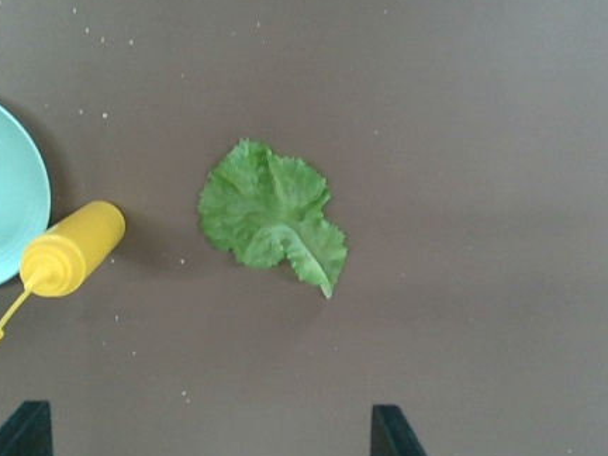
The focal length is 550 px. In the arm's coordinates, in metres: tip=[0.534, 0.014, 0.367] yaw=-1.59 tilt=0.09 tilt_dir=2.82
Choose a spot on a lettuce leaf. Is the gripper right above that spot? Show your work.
Lettuce leaf: pixel (263, 199)
Spot straight below the gripper: (247, 206)
Gap right in the picture ≈ 0.016 m
Gap up in the picture ≈ 0.006 m
Picture right, in the arm's axes = (cos(yaw), sin(yaw)) = (cos(-1.59), sin(-1.59)) = (-0.019, -1.000)
Picture up, in the arm's axes = (-sin(yaw), cos(yaw)) = (1.000, -0.019)
Move = gap right · picture right + gap up · picture up = 0.016 · (-0.019, -1.000) + 0.006 · (1.000, -0.019) = (0.006, -0.016) m
New position = tip + move = (0.534, 0.014) + (0.006, -0.016) = (0.540, -0.002) m
Length of the move = √(0.006² + (-0.016)²) = 0.017 m
Lined up (within 0.02 m)? 0.017 < 0.02, so yes
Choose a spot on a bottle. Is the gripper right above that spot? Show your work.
Bottle: pixel (59, 259)
Spot straight below the gripper: (247, 206)
Gap right in the picture ≈ -0.130 m
Gap up in the picture ≈ -0.011 m
Picture right, in the arm's axes = (cos(yaw), sin(yaw)) = (cos(-1.59), sin(-1.59)) = (-0.019, -1.000)
Picture up, in the arm's axes = (-sin(yaw), cos(yaw)) = (1.000, -0.019)
Move = gap right · picture right + gap up · picture up = -0.130 · (-0.019, -1.000) + (-0.011) · (1.000, -0.019) = (-0.009, 0.130) m
New position = tip + move = (0.534, 0.014) + (-0.009, 0.130) = (0.525, 0.144) m
Length of the move = √((-0.009)² + 0.130²) = 0.130 m
Lined up (within 0.02 m)? 0.130 ≥ 0.02, so no
